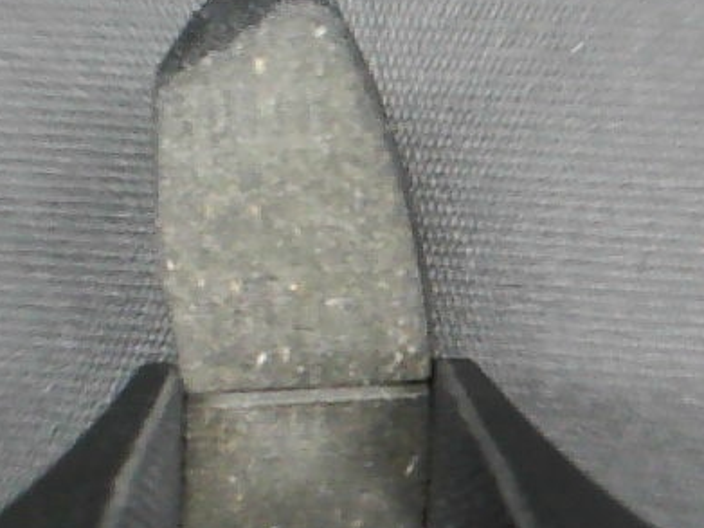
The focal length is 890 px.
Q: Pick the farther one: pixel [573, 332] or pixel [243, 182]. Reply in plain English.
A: That's pixel [573, 332].
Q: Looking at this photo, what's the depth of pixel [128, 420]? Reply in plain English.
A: Depth: 10.2 cm.
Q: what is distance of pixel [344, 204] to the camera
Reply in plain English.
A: I'd say 11.3 cm.
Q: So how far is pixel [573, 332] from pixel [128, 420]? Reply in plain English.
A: Best guess: 10.0 cm.
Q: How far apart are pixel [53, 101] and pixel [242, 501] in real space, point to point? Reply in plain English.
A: Roughly 9.3 cm in a straight line.
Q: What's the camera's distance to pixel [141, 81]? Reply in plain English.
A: Around 17.1 cm.
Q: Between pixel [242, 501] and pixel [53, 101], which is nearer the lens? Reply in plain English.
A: Pretty sure it's pixel [242, 501].
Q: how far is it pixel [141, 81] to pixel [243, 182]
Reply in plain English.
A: About 7.1 cm apart.
